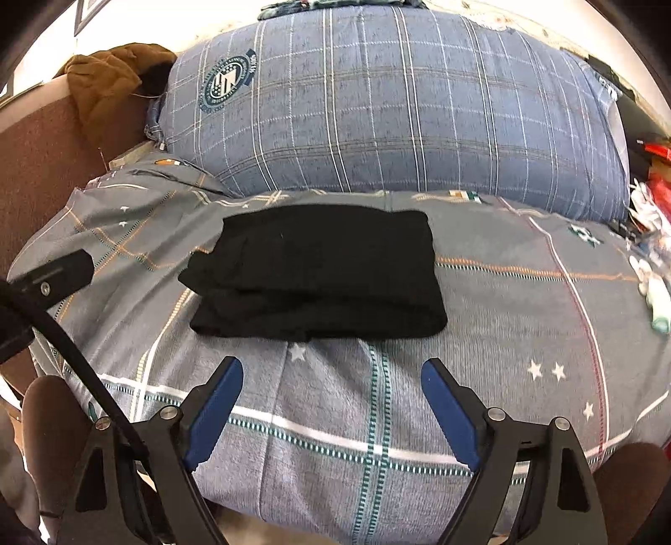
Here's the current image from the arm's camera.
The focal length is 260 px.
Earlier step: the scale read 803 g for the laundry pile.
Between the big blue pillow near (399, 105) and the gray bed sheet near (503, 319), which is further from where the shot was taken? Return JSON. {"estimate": "big blue pillow"}
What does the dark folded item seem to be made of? Soft black fabric
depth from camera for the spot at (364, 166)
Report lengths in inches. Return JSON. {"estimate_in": 17.7}
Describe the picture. A folded black garment lies on a gray patterned sheet in front of a big blue plaid pillow, with two dark gripper fingers in the foreground.
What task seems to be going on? The gripper seems to be folding or handling a piece of clothing on a bed.
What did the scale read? The scale read 803 g.
